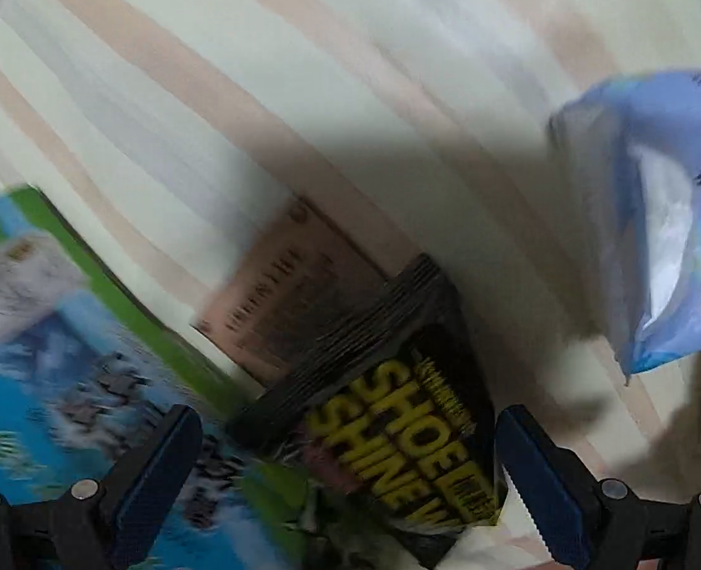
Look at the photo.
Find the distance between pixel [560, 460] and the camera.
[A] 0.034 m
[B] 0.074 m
[B]
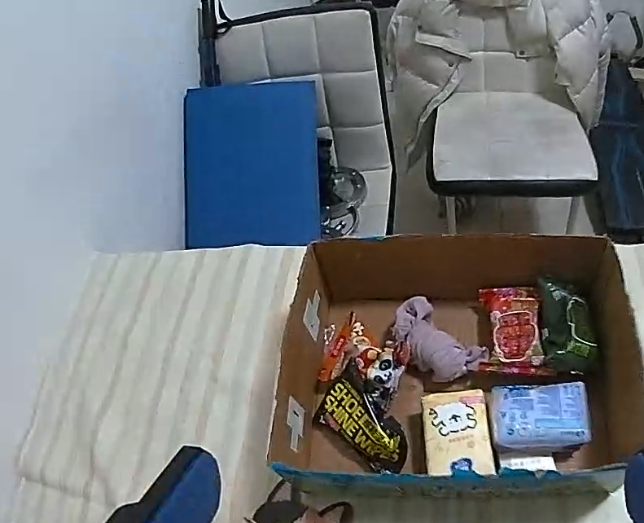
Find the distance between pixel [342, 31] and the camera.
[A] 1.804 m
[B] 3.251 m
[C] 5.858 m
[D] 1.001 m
[D]
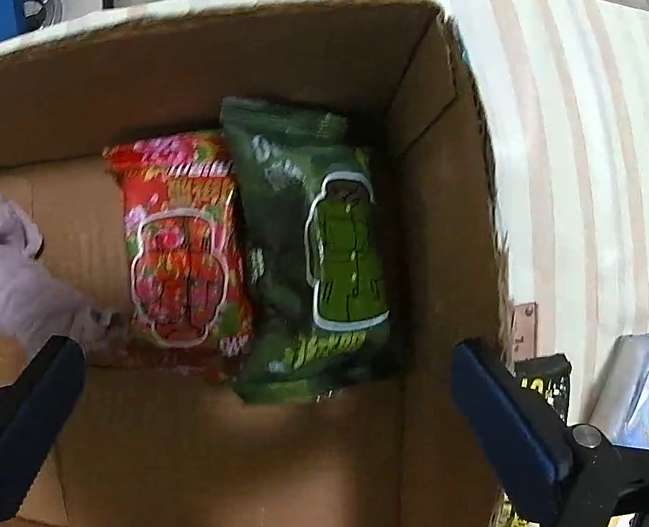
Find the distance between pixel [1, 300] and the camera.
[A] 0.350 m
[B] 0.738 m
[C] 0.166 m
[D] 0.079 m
[C]
